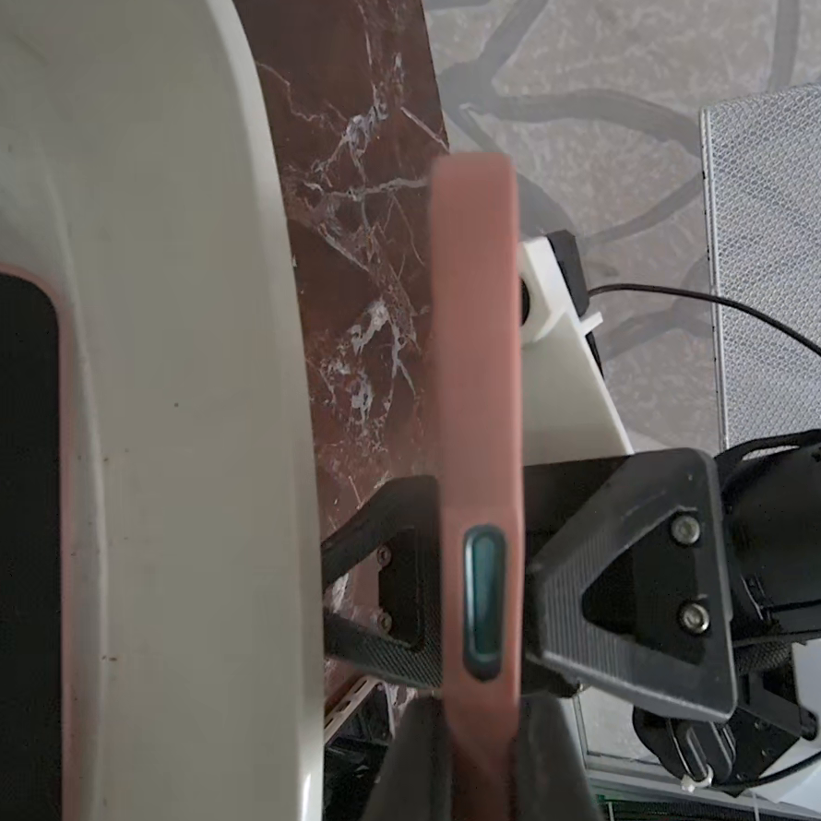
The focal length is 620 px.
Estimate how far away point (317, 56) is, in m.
0.37
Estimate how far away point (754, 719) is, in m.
0.27
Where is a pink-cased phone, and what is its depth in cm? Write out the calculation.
Position in the image: (472, 179)
Edge pixels: (442, 544), (523, 543)
Size in pixels = √((523 − 442)² + (544 − 543)²) = 81 px
Physical size ≈ 1.0 cm
Distance = focal length × physical size / size in pixels = 620 × 1.0 / 81 = 7.7 cm
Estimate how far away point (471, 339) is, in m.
0.07
